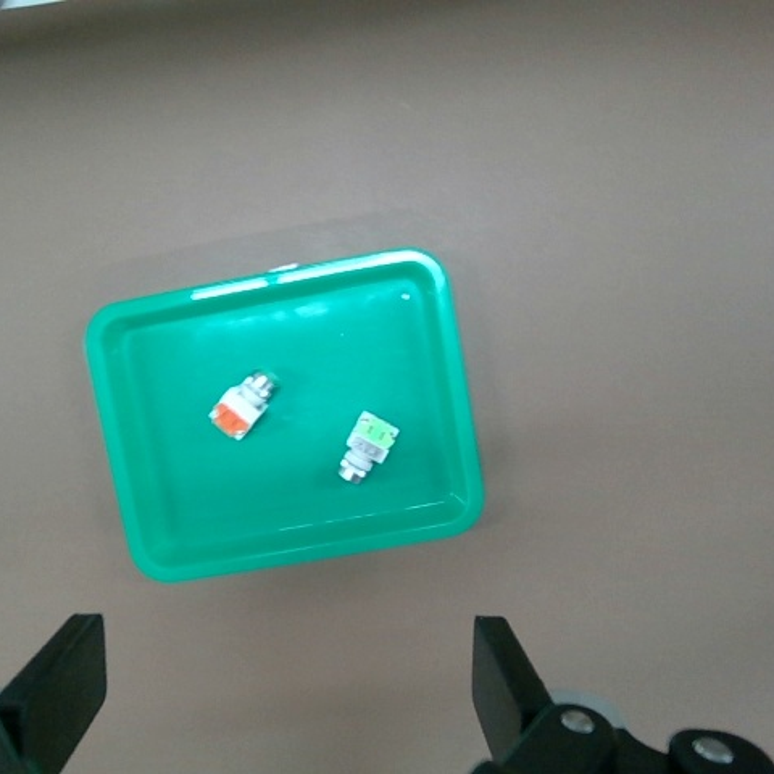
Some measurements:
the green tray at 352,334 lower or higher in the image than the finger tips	higher
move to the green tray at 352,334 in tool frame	0.030 m right, 0.080 m up and 0.431 m forward
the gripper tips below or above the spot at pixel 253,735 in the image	above
